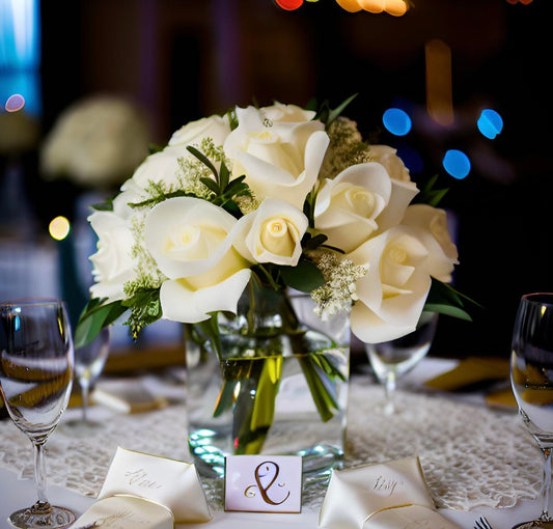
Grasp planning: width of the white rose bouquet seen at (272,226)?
281 mm
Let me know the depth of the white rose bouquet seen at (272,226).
818 mm
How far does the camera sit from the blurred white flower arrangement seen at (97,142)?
2559 mm
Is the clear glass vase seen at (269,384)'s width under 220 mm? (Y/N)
Y
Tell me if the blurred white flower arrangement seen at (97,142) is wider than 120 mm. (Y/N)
Y
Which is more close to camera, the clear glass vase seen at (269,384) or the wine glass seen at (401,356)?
the clear glass vase
